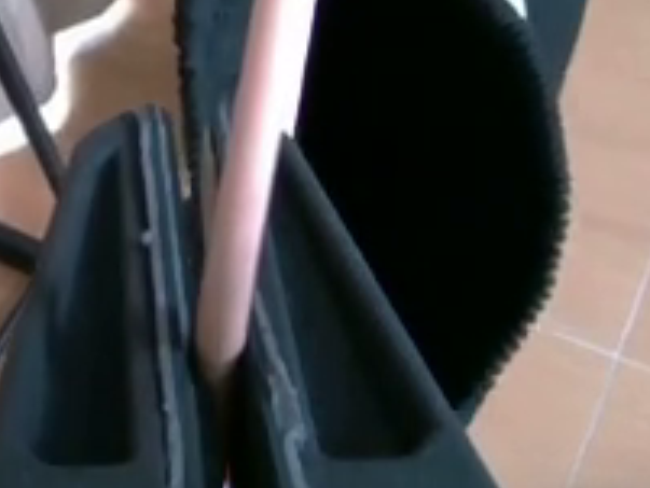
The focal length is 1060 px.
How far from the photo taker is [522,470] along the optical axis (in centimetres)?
118.5

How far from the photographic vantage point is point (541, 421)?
3.978 ft

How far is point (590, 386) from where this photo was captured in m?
1.229

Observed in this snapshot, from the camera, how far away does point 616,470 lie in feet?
3.872
